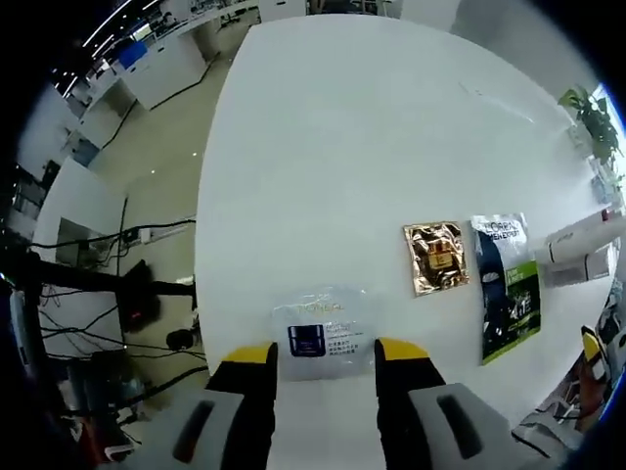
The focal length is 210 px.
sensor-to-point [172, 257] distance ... 92.4 cm
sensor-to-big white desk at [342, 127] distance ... 20.4 cm
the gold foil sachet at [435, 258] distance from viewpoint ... 16.6 cm
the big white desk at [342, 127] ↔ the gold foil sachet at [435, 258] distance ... 16.8 cm
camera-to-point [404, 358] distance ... 8.2 cm
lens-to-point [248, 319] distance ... 16.4 cm
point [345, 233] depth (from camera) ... 17.7 cm
